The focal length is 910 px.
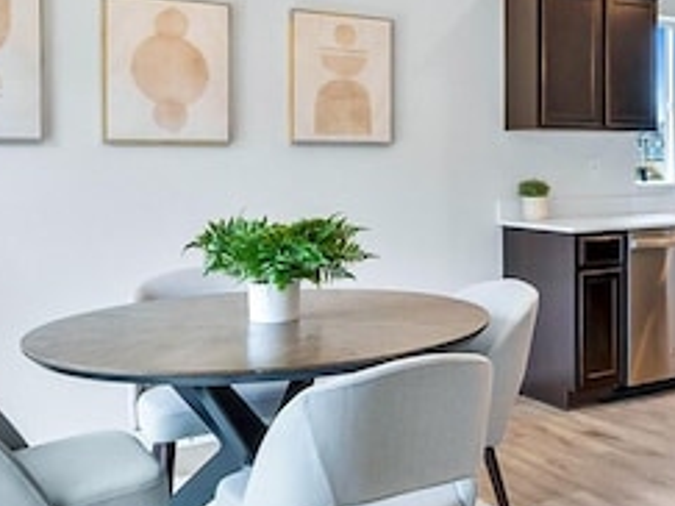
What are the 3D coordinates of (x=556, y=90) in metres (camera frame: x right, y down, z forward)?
(1.13, -0.83, 4.52)

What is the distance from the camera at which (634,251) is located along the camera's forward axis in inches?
175

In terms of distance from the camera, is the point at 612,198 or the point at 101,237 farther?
the point at 612,198

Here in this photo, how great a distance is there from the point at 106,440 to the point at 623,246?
2.75 m

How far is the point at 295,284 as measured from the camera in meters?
2.57

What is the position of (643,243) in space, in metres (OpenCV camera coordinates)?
(1.56, -0.04, 4.45)

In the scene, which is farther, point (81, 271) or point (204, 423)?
point (81, 271)

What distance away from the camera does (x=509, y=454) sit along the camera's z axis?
3866 mm

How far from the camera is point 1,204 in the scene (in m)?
3.88

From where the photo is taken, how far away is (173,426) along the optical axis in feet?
10.1

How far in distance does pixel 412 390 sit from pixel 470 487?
0.39 metres

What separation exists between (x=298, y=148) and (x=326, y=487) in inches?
103

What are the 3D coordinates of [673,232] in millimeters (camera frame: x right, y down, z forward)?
(1757, -97, 4536)

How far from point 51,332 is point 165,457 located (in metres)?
0.67

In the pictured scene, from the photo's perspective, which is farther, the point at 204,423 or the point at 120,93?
the point at 120,93

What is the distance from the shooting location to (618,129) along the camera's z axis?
4.75 m

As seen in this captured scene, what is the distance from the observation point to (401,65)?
4.47 metres

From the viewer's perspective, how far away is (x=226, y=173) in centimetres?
419

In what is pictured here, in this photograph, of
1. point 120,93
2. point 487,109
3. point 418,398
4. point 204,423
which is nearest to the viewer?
point 418,398

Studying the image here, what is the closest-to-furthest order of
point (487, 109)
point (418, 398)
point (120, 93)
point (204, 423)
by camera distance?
1. point (418, 398)
2. point (204, 423)
3. point (120, 93)
4. point (487, 109)

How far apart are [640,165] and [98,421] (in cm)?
318

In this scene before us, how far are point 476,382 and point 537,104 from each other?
2.85 metres

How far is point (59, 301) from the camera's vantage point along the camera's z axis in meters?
4.01
